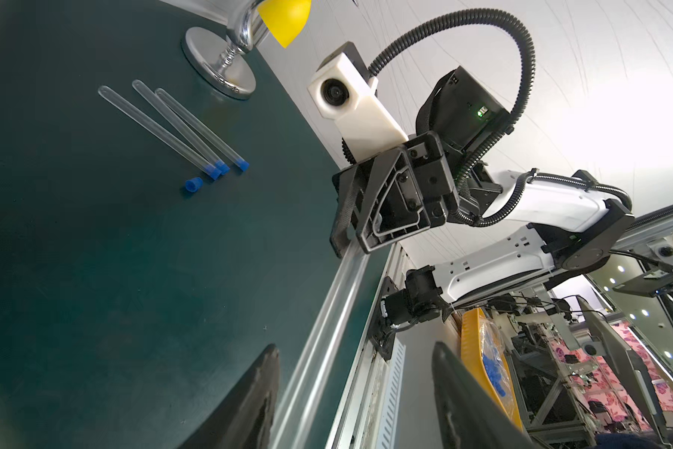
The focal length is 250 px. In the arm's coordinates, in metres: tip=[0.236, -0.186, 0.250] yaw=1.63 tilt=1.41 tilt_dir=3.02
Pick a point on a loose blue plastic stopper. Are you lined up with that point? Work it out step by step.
Loose blue plastic stopper: at (193, 184)
Spot straight below the gripper: (122, 448)
Error right in the picture ≈ -0.076 m, after correcting for the viewing angle (in raw pixels, the point is right of the landing spot)
Error up in the picture ≈ 0.250 m
Picture right, in the arm's axes = (cos(yaw), sin(yaw)) = (cos(1.63), sin(1.63)) = (-0.059, 0.998)
Picture up, in the arm's axes = (-sin(yaw), cos(yaw)) = (-0.998, -0.059)
Move = error right × picture right + error up × picture up = -0.076 × (-0.059, 0.998) + 0.250 × (-0.998, -0.059) = (-0.245, -0.091) m
Goal = tip + move = (0.236, -0.186) + (-0.245, -0.091) = (-0.009, -0.277) m
Distance to move = √((-0.245)² + (-0.091)²) = 0.261 m
Lined up (within 0.02 m)? 0.261 ≥ 0.02, so no
